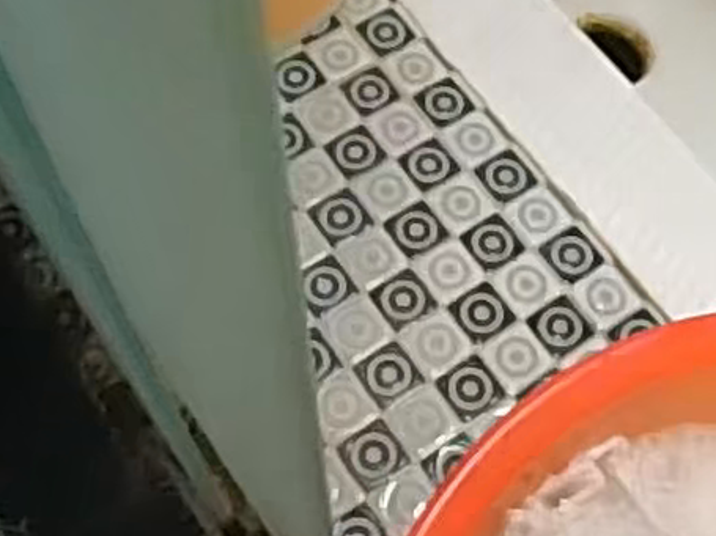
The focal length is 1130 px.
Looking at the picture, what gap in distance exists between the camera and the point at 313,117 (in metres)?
0.808

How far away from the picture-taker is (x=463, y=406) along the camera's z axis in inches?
28.05

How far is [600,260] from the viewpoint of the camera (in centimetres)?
75.9

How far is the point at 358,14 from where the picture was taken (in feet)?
2.778

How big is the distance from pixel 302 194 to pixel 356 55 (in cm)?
12.5

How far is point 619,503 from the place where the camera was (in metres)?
0.602

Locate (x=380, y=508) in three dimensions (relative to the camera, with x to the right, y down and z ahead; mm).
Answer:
(15, 142, 684)

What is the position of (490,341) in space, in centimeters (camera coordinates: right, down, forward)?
(8.6, 4.7, 73.1)

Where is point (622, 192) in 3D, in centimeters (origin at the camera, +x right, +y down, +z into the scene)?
(18.6, -5.3, 77.8)

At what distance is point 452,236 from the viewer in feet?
2.510

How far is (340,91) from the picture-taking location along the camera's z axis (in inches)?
32.20

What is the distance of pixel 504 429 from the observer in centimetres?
56.6

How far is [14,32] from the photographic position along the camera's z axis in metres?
0.618

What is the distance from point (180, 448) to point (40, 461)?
8.6 cm

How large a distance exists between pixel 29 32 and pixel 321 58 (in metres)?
0.256

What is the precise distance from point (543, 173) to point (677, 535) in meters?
0.284

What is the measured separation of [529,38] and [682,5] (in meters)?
0.240
